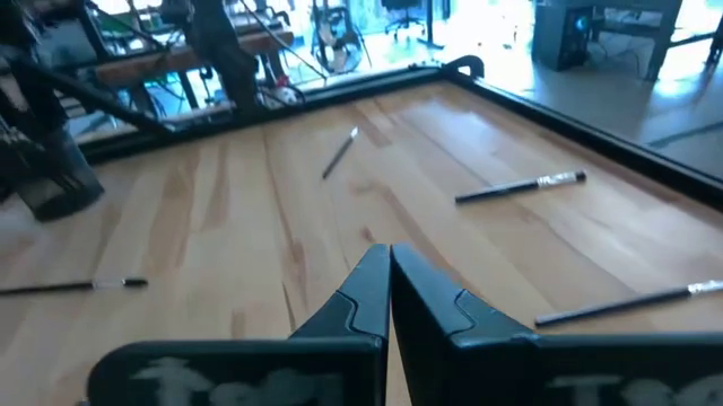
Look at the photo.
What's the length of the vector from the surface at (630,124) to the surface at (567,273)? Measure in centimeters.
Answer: 241.5 cm
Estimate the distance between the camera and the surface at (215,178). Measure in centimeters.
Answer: 49.0 cm
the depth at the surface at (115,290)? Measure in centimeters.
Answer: 33.1 cm
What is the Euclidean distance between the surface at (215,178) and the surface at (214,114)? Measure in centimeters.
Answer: 21.2 cm
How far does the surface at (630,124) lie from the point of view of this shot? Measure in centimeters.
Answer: 214.7 cm
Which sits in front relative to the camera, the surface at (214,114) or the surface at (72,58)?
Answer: The surface at (214,114)
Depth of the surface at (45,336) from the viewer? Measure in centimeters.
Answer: 29.6 cm
